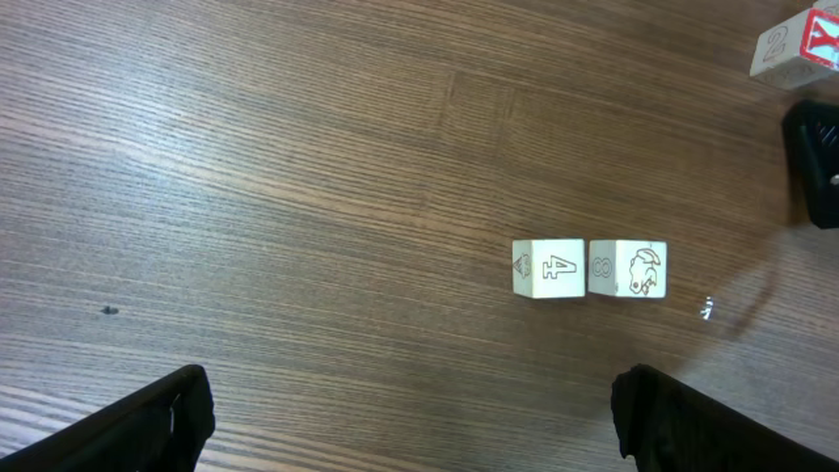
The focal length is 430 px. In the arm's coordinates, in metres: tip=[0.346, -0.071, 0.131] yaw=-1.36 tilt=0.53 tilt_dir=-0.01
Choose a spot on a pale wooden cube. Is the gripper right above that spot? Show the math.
Pale wooden cube: pixel (796, 51)
Going straight down, the gripper lands at: (385, 311)
Error right in the picture ≈ 0.231 m
Error up in the picture ≈ 0.151 m
Picture right, in the arm's axes = (cos(yaw), sin(yaw)) = (cos(-1.36), sin(-1.36)) = (0.209, -0.978)
Picture up, in the arm's axes = (-sin(yaw), cos(yaw)) = (0.978, 0.209)
Move = error right * picture right + error up * picture up = 0.231 * (0.209, -0.978) + 0.151 * (0.978, 0.209) = (0.196, -0.194) m
Target = tip + move = (0.346, -0.071) + (0.196, -0.194) = (0.542, -0.265) m
Length of the move = sqrt(0.196^2 + (-0.194)^2) = 0.276 m
Lined up (within 0.02 m)? 0.276 >= 0.02, so no
